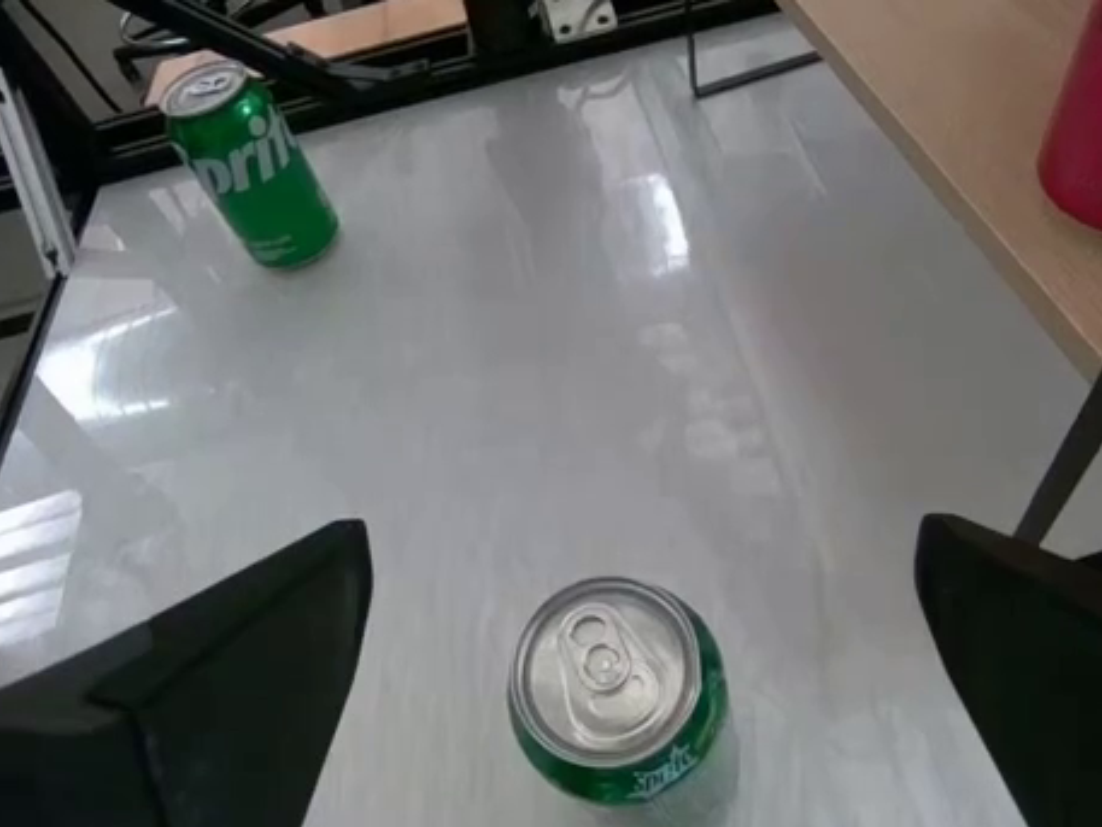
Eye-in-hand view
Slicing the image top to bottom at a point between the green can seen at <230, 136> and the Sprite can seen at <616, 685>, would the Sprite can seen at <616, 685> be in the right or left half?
right
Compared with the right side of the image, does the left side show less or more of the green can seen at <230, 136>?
more
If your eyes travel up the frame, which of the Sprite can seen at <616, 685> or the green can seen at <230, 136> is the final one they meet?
the green can
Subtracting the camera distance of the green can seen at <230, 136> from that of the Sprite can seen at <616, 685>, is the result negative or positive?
negative
